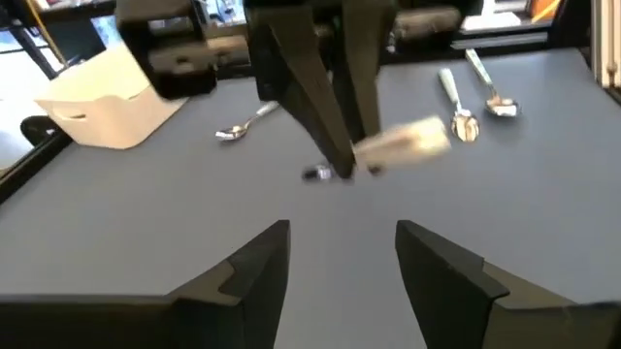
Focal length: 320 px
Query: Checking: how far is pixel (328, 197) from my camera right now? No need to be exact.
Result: 12 inches.
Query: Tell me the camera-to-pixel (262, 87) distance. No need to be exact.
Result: 6 inches.
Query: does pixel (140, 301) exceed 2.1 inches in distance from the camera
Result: No.
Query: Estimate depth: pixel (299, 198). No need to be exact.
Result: 12 inches.
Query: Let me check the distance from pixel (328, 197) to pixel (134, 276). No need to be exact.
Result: 7 inches.
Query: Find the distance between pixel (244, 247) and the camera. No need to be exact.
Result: 3 inches.
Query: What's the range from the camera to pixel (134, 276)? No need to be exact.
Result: 11 inches.
